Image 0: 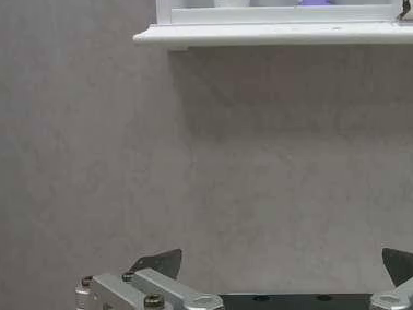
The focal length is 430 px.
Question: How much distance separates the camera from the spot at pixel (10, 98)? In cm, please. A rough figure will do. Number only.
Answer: 69

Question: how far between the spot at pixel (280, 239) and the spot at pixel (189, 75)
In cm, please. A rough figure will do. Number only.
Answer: 28

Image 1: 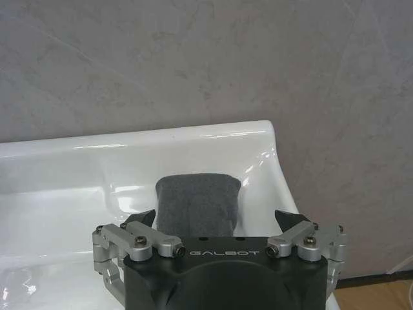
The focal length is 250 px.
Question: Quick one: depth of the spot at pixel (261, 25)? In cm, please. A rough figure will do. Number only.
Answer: 25

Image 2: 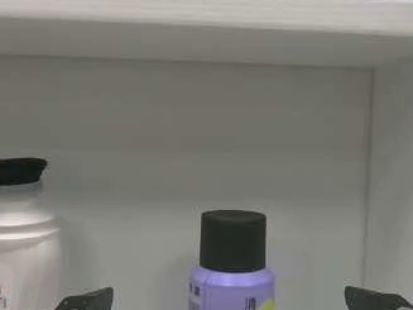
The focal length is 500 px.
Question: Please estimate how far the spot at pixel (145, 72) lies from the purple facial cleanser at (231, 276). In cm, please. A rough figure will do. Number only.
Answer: 13

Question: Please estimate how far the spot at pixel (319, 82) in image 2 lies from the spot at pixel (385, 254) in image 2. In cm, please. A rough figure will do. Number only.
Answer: 11

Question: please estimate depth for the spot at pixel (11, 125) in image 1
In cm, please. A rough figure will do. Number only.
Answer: 29

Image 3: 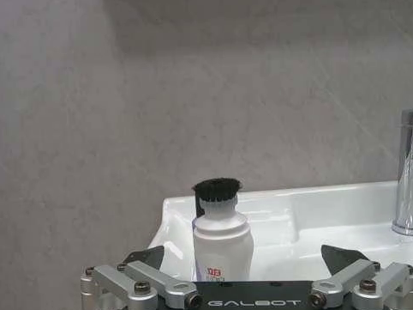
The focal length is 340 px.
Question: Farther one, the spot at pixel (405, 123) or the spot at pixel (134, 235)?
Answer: spot at pixel (134, 235)

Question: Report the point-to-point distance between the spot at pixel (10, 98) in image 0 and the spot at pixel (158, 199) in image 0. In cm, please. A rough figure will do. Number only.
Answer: 27

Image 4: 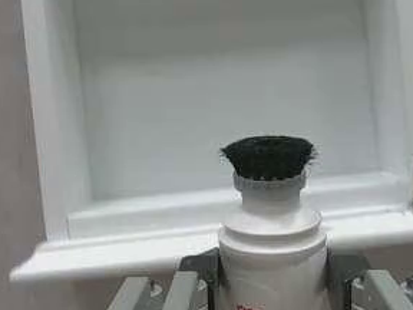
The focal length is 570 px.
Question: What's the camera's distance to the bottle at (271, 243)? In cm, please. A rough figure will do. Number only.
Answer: 20

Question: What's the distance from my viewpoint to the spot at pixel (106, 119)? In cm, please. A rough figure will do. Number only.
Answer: 52

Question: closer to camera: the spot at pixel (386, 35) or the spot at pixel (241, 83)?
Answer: spot at pixel (386, 35)

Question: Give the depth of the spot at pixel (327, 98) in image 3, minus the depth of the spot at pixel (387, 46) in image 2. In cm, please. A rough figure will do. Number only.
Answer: 33

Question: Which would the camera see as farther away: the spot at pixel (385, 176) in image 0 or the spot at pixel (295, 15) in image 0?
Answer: spot at pixel (385, 176) in image 0

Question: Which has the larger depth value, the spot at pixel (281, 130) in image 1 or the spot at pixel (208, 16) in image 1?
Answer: spot at pixel (281, 130) in image 1

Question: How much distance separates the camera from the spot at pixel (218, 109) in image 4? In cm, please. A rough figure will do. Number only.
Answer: 52

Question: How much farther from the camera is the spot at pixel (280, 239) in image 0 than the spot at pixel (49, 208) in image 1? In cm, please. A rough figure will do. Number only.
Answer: 32

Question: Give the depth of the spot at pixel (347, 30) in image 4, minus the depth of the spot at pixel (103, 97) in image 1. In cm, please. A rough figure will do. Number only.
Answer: 23

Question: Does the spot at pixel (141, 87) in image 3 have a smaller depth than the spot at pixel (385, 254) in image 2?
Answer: no

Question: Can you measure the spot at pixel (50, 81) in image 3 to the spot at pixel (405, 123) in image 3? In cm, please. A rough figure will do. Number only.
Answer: 57

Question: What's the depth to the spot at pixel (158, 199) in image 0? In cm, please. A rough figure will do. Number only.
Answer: 67

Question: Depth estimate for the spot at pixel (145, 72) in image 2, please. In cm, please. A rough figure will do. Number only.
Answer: 30

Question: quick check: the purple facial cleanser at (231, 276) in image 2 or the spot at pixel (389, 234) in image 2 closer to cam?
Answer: purple facial cleanser at (231, 276) in image 2

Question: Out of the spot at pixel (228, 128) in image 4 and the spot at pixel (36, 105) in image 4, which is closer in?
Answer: spot at pixel (36, 105) in image 4

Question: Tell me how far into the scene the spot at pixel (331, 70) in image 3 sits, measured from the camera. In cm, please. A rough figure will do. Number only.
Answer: 56

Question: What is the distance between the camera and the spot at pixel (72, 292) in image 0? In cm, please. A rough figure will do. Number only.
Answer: 73

